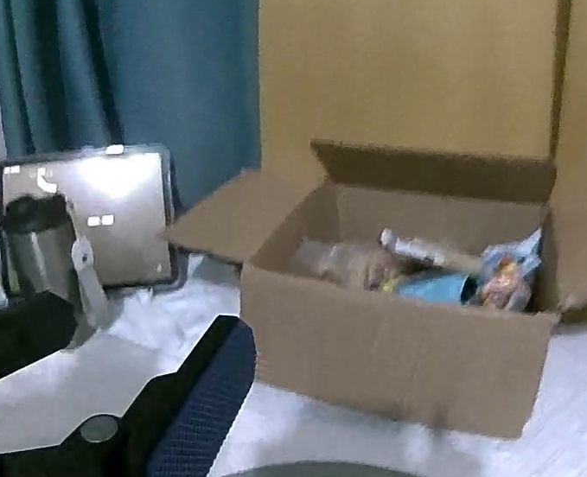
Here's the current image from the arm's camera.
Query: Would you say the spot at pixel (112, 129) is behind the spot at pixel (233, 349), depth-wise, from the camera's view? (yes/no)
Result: Yes.
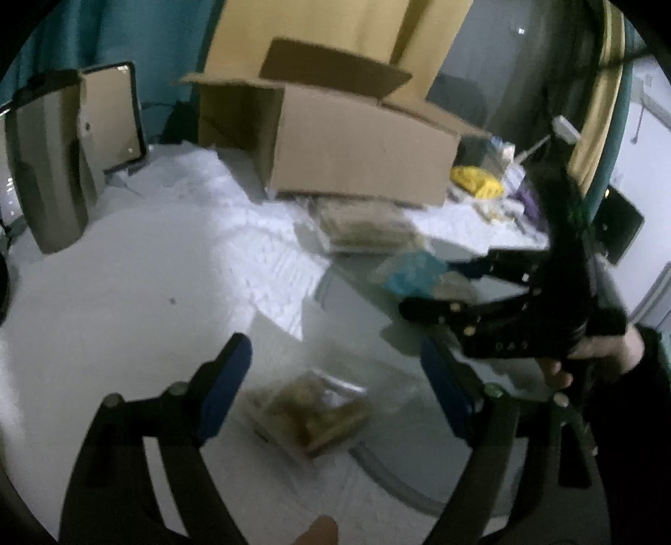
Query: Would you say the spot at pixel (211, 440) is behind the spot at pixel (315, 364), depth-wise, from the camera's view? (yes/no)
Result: No.
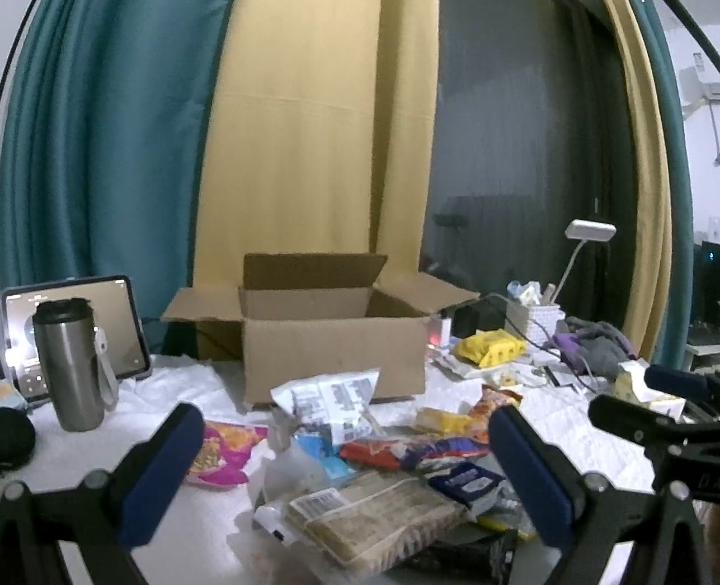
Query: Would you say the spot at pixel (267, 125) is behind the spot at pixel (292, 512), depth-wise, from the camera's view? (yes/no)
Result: Yes.
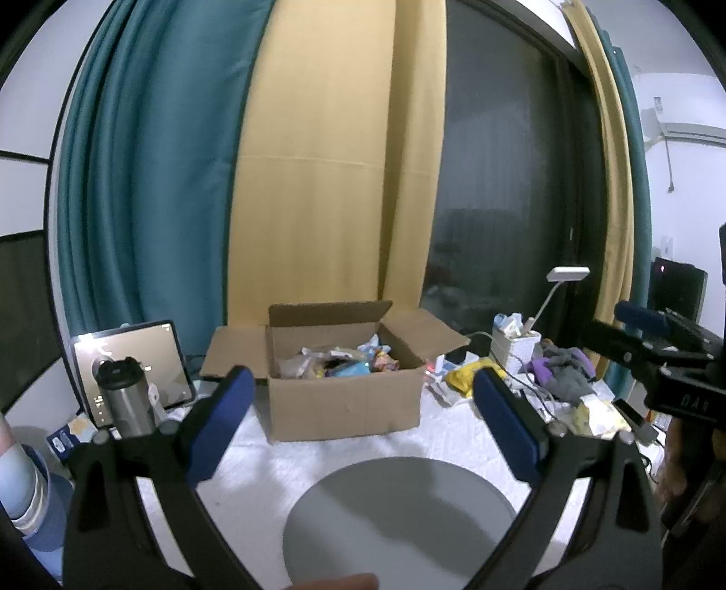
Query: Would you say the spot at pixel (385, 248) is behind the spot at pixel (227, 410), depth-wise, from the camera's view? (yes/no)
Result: Yes.
